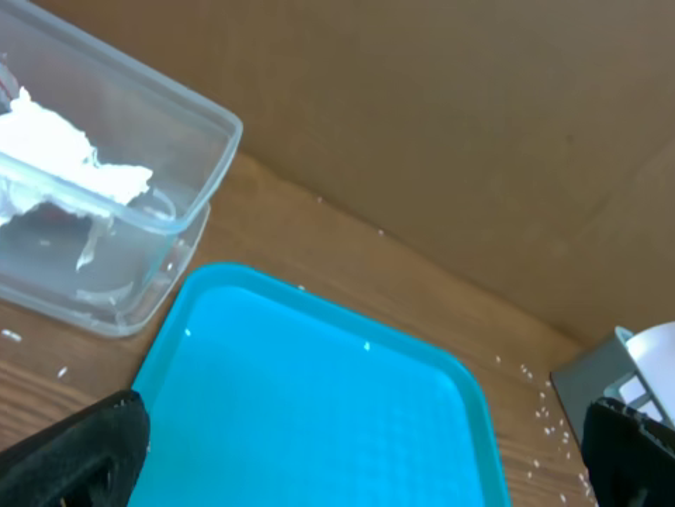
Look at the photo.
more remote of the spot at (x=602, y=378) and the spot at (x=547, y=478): The spot at (x=602, y=378).
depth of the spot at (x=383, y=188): 594 mm.
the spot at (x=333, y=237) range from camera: 553 mm.
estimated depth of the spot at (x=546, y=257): 620 mm.
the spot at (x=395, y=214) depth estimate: 613 mm.
